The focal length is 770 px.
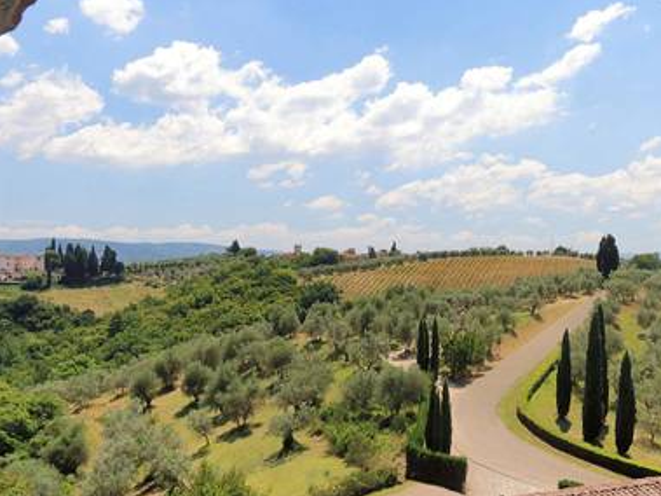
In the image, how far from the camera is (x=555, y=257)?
7772 centimetres

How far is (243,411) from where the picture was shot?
35.7m

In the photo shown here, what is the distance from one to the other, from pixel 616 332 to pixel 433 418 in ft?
54.6

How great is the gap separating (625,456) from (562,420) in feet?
12.5

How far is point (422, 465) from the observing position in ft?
85.4

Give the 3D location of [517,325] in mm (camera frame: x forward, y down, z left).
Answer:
(46917, 4959, -11728)

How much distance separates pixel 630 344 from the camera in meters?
37.4

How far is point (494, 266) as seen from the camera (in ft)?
241

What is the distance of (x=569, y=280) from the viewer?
195 ft

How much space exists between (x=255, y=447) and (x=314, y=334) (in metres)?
16.8

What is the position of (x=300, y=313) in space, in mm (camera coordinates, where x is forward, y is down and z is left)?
(55928, 4939, 1941)

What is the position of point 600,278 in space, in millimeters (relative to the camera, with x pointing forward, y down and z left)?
(60312, 2614, -21843)

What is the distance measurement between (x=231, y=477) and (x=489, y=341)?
25.4m

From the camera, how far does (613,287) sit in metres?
54.3

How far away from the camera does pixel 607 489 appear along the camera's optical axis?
17.5 meters

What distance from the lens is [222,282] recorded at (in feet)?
263
